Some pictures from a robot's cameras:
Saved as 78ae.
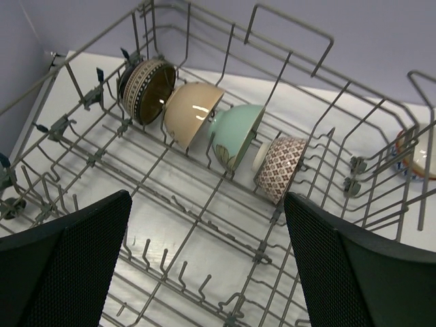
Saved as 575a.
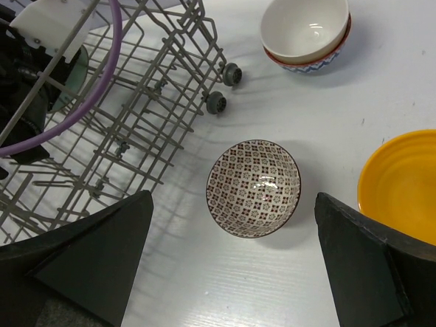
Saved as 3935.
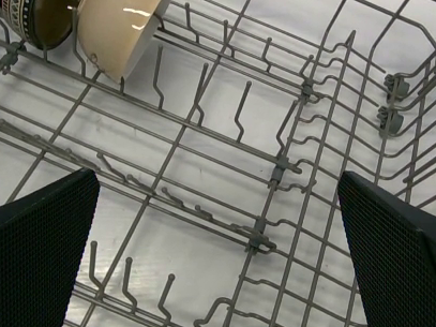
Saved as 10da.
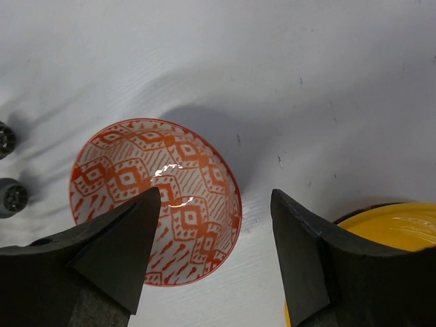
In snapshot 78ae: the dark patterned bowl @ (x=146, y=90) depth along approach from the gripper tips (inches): 10.0
